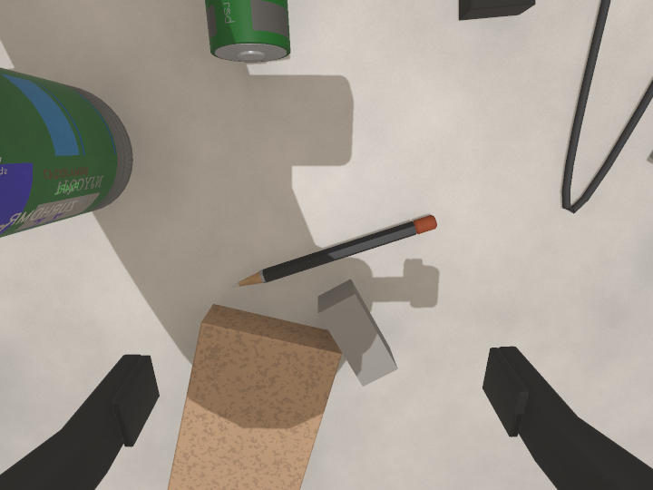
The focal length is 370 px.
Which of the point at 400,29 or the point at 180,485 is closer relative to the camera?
the point at 400,29

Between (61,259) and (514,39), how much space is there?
0.814 ft

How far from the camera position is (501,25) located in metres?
0.171

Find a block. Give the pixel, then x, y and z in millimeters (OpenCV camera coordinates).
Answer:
(355,333), at (15, 44, 184)

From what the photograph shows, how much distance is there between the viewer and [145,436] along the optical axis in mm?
221

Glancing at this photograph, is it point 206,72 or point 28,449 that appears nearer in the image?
point 206,72

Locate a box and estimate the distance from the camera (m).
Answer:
(252, 403), 0.190 m

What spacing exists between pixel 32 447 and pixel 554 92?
1.138ft

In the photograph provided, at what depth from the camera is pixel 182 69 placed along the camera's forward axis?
0.172 meters

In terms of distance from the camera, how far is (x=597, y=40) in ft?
0.560

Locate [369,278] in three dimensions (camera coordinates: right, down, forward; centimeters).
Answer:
(2.3, 1.8, 20.0)

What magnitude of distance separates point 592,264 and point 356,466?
181 millimetres

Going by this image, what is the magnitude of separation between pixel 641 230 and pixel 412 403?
15.7 cm

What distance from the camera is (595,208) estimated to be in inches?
7.65

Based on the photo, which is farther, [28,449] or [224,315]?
[28,449]

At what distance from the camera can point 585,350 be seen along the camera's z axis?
8.48 inches

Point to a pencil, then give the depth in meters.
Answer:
(341, 250), 0.189 meters

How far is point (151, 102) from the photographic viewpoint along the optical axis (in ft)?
0.573

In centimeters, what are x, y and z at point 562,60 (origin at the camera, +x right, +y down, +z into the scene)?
(11.2, -8.7, 17.6)

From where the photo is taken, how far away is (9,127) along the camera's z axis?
0.356 ft
